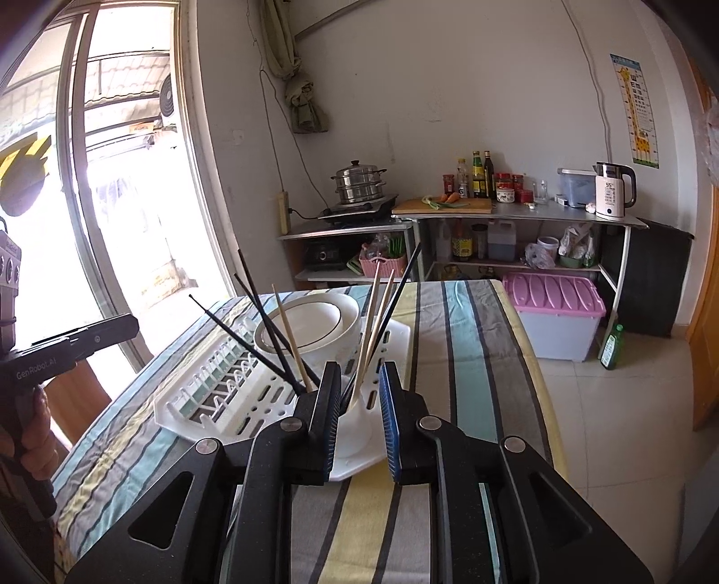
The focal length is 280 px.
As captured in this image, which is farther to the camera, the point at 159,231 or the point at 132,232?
the point at 159,231

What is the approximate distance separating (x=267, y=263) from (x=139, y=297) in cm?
275.1

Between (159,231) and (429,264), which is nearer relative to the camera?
(429,264)

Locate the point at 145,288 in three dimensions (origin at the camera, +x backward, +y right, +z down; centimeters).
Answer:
(-286.8, -279.6, -17.2)

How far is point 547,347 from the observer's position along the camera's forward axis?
1.090 meters

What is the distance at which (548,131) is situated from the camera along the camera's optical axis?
98.2cm

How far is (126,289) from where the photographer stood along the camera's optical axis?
246.2 centimetres

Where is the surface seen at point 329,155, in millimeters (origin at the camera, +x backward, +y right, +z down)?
(-1592, -177, -933)

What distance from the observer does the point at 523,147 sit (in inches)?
43.19

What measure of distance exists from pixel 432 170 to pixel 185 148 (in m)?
1.322

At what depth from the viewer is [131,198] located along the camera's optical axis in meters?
1.866

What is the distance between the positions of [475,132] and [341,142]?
80.5 centimetres

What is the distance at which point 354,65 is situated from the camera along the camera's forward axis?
1.222 metres

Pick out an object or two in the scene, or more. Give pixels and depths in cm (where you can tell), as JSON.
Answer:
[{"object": "white utensil cup", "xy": [355, 418], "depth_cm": 24.1}, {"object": "pink-lidded storage box", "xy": [552, 314], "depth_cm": 99.2}, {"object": "striped table", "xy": [467, 341], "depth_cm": 39.1}, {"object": "white dish rack", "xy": [224, 395]}, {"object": "green bottle", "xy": [611, 346]}, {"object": "white bowl", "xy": [310, 328], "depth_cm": 40.5}]

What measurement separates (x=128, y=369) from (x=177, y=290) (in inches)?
116.29

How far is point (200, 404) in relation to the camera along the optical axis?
353mm

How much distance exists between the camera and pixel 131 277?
2425mm

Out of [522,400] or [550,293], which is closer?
[522,400]
